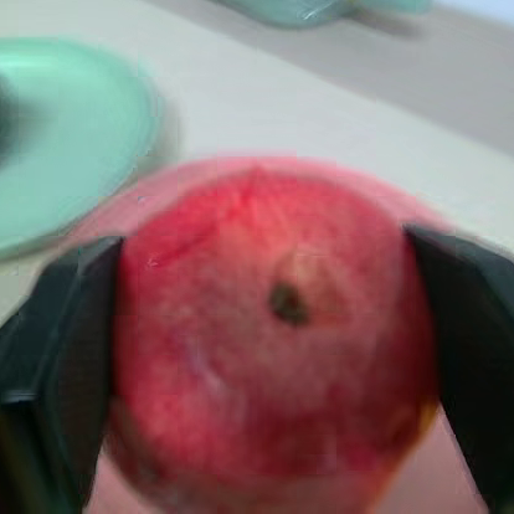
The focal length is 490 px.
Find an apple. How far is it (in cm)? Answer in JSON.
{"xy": [276, 384], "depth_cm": 7.5}
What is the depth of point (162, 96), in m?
0.340
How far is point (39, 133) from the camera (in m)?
0.307
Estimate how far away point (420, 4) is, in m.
0.432
